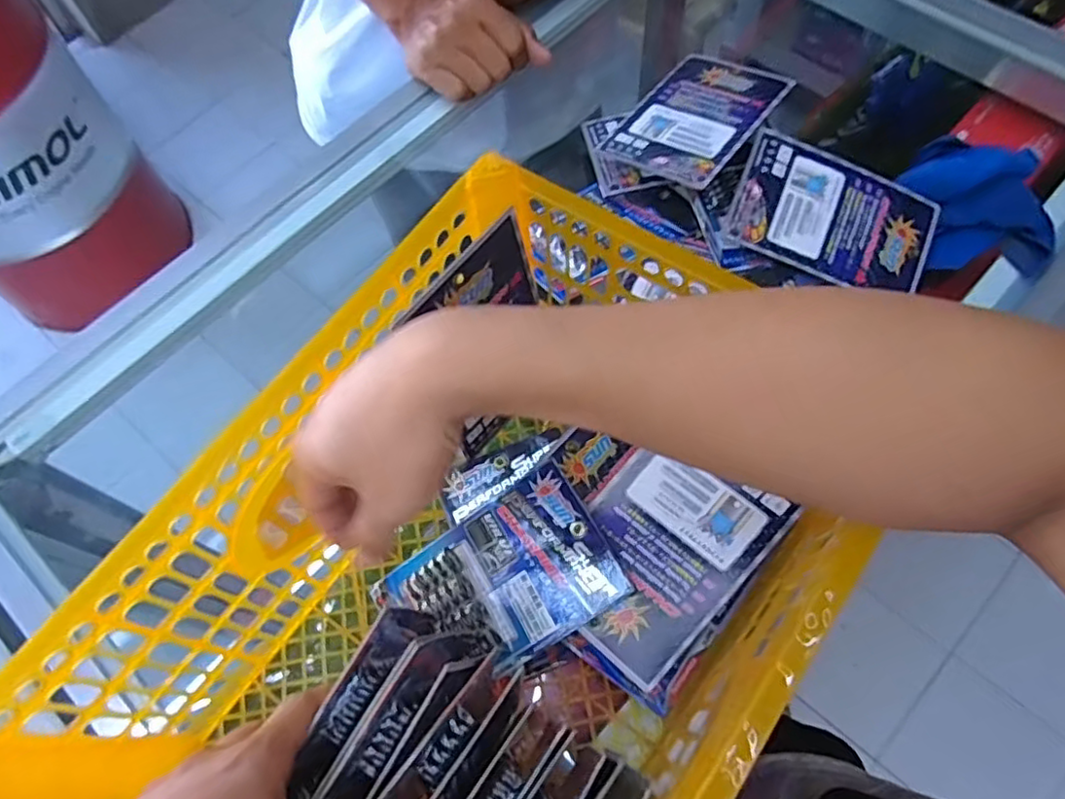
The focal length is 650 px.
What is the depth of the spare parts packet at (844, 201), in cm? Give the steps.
Edges: (740, 182), (926, 260)
True size: about 16.3 cm
Size in pixels = sqrt((926 - 740)^2 + (260 - 182)^2) = 202 px
Depth = focal length * true size / size in pixels = 650 * 16.3 / 202 = 52.5 cm
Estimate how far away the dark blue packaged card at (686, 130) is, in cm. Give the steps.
Edges: (601, 148), (794, 82)
True size: about 17.5 cm
Size in pixels = sqrt((794 - 601)^2 + (148 - 82)^2) = 204 px
Depth = focal length * true size / size in pixels = 650 * 17.5 / 204 = 55.8 cm
